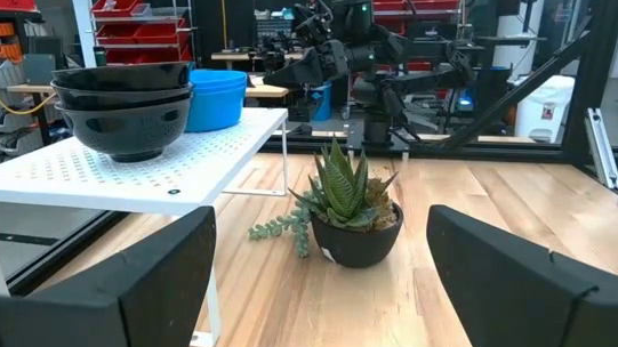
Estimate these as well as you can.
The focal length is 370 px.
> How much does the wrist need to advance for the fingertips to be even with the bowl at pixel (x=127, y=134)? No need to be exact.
The bowl at pixel (x=127, y=134) is 20 cm ahead.
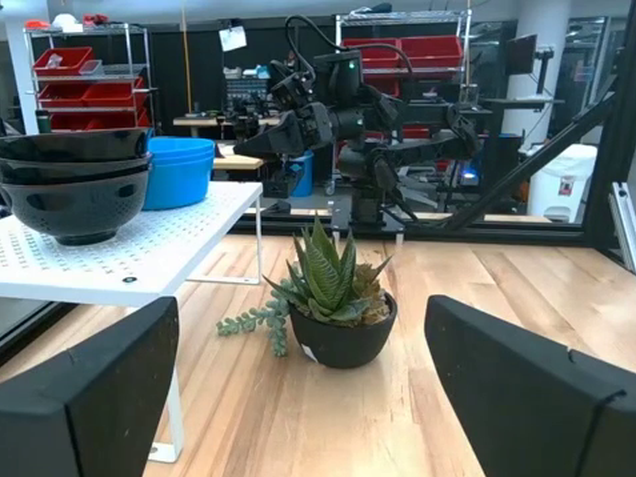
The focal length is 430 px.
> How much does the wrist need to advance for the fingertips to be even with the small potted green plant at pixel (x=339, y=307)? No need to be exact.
The small potted green plant at pixel (x=339, y=307) is 24 cm ahead.
